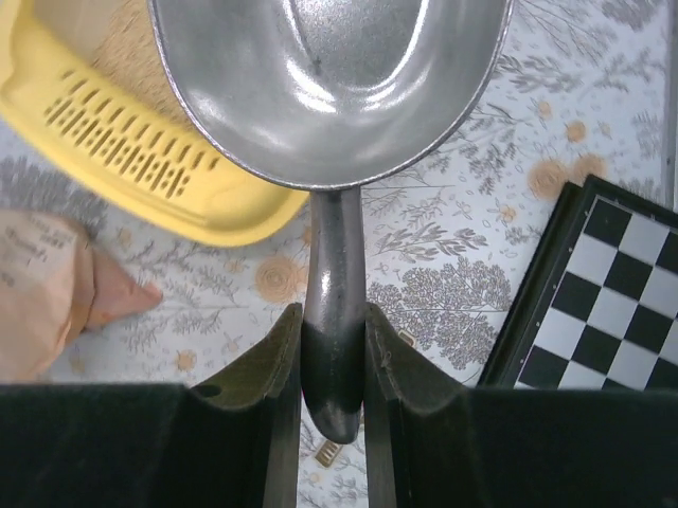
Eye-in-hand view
Between the spot at x=96, y=316 and the spot at x=291, y=394, the greater distance from the camera belongs to the spot at x=96, y=316.
The camera is separated from the spot at x=593, y=321 by 364 mm.
In this image, the spot at x=496, y=171 is behind the spot at x=201, y=72 by roughly 296 mm.
The distance from the camera to the spot at x=635, y=48 is 405 mm.
The vector from the spot at x=291, y=394 to the spot at x=593, y=321 has a length of 354 mm.
The distance from the camera to the spot at x=244, y=150 is 109 mm.
